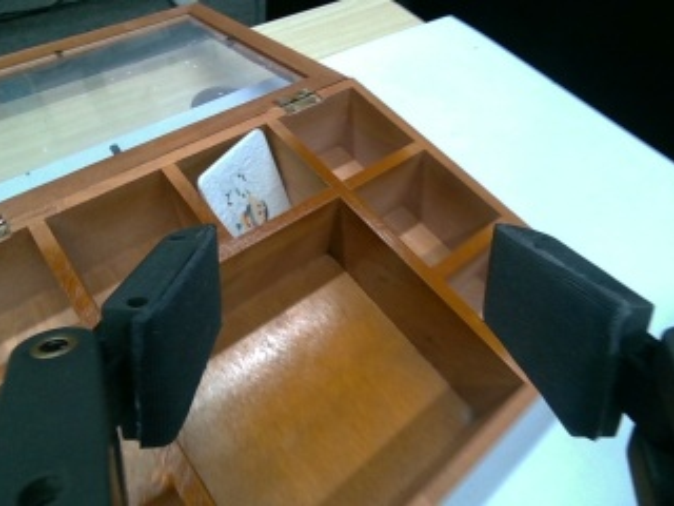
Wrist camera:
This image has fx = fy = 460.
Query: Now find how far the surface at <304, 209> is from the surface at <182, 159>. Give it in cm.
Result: 6.8 centimeters
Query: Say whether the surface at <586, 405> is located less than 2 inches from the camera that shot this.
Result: No
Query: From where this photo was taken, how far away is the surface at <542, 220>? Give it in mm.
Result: 310 millimeters
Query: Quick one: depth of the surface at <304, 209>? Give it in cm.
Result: 22.0 centimeters
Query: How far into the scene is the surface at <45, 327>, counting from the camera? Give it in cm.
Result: 21.8 centimeters
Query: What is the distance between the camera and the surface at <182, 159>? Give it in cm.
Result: 22.7 centimeters
